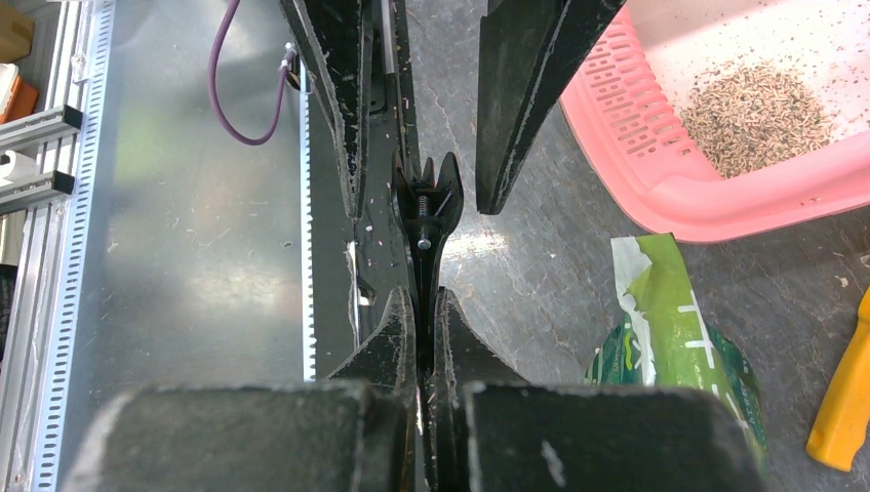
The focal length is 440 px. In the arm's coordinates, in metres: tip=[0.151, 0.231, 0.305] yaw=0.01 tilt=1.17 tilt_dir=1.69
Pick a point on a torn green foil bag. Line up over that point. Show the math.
Torn green foil bag: pixel (666, 349)
Where the gripper would land: (509, 345)
Error right in the picture ≈ 0.095 m
Error up in the picture ≈ -0.014 m
Picture right, in the arm's axes = (cos(yaw), sin(yaw)) = (cos(0.01), sin(0.01)) = (1.000, 0.010)
Picture up, in the arm's axes = (-sin(yaw), cos(yaw)) = (-0.010, 1.000)
Move = error right × picture right + error up × picture up = 0.095 × (1.000, 0.010) + (-0.014) × (-0.010, 1.000) = (0.095, -0.013) m
Goal = tip + move = (0.151, 0.231) + (0.095, -0.013) = (0.246, 0.218) m
Length of the move = √(0.095² + (-0.013)²) = 0.096 m
Lined up before the move (within 0.02 m)? 0.096 ≥ 0.02, so no
